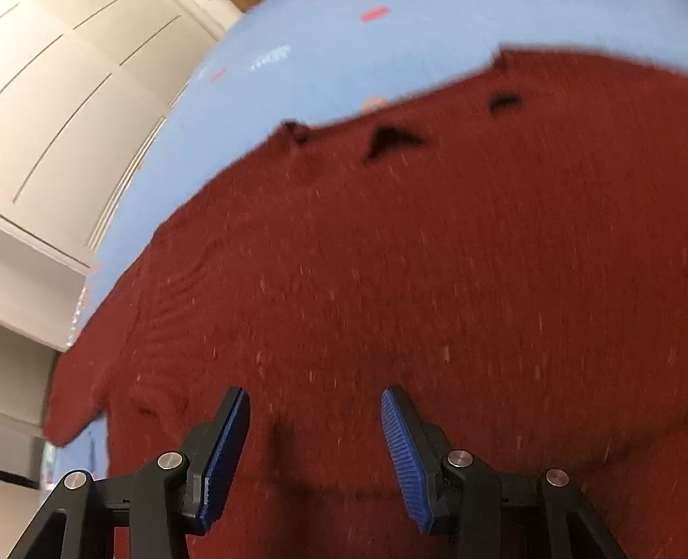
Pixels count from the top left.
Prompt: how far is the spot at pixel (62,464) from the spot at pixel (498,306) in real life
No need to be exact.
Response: Around 54 centimeters.

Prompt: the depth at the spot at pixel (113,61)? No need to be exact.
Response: 85 centimeters or so.

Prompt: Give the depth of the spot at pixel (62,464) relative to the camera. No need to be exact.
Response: Roughly 29 centimeters.

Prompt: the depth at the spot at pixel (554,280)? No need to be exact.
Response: Depth: 10 centimeters.

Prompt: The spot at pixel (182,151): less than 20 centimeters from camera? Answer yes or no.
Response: no

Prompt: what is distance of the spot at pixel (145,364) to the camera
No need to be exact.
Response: It's roughly 19 centimeters from the lens.

